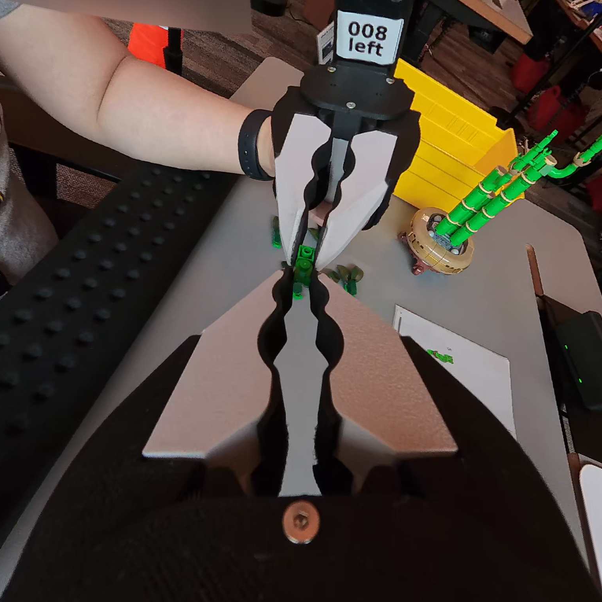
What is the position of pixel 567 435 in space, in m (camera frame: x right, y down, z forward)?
(0.345, 0.175, 0.405)

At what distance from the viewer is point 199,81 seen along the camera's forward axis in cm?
166.2

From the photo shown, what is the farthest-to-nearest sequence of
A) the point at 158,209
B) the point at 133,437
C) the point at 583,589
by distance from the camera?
the point at 158,209 → the point at 133,437 → the point at 583,589

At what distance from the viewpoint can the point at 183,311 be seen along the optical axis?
30.5 cm

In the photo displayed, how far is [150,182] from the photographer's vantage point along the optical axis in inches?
13.31

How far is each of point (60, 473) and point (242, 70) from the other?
219.1 centimetres

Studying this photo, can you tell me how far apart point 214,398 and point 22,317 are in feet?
0.816

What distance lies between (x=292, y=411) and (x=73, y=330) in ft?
0.627

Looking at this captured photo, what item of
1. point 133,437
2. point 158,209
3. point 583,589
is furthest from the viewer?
point 158,209

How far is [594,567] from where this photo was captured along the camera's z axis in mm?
324

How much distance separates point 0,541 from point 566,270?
825 millimetres

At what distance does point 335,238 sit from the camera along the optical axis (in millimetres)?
157

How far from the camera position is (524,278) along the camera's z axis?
537mm

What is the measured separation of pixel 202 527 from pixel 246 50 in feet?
8.222

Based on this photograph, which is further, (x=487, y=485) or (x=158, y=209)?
(x=158, y=209)

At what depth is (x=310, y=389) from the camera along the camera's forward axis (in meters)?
0.312

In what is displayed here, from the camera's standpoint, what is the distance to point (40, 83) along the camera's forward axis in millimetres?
293

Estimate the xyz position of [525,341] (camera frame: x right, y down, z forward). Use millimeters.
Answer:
(329, 60, 458)

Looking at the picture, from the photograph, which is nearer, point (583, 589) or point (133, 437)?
point (583, 589)

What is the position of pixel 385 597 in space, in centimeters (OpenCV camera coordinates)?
(1.1, 4.0, 4.2)

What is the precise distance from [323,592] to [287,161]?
0.174 meters

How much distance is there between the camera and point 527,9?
4209 mm
